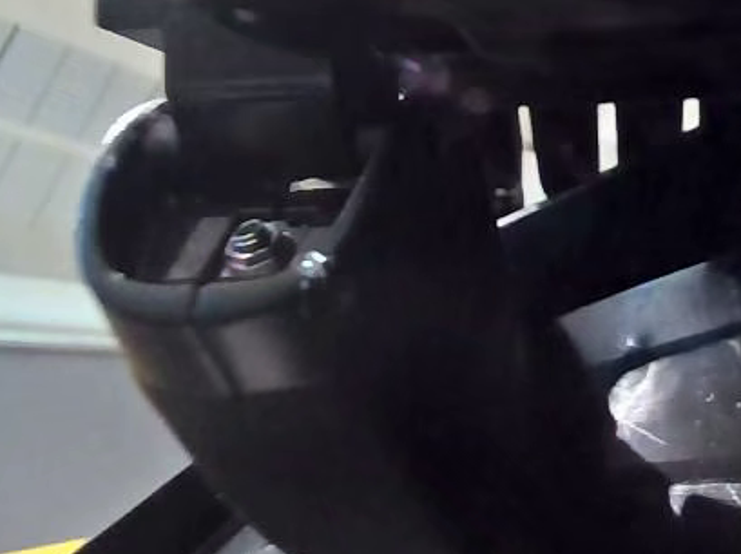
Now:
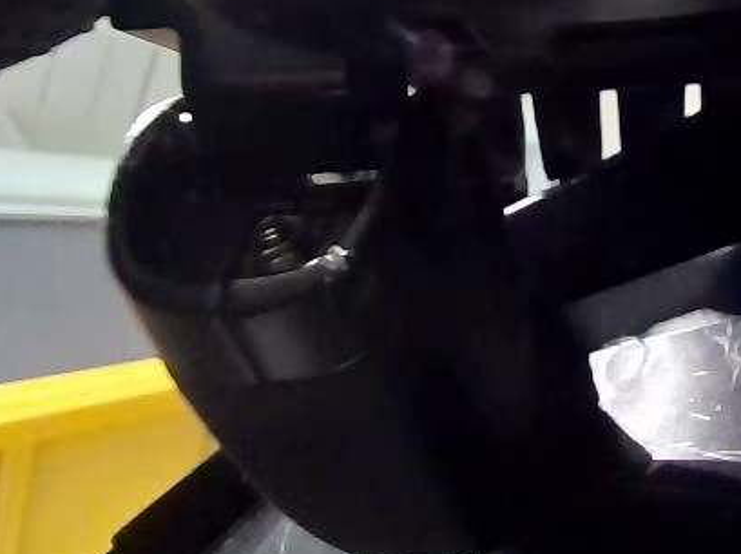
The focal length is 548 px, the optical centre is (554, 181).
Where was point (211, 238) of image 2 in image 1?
on the gripper
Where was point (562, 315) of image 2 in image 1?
on the gripper
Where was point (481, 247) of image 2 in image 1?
on the gripper
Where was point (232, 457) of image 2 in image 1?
on the gripper
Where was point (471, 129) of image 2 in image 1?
on the gripper
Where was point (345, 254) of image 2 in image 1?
moved
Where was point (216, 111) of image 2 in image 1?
on the gripper
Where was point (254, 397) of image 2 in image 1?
on the gripper
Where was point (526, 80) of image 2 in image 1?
on the gripper
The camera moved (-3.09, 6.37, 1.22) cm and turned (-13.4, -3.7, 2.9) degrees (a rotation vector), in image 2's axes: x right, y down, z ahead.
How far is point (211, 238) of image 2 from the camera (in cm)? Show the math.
In image 1: it moves with the camera, so can't triangulate
Depth: about 5.0 cm
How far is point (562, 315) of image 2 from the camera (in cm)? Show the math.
In image 1: it moves with the camera, so can't triangulate
Depth: about 8.6 cm
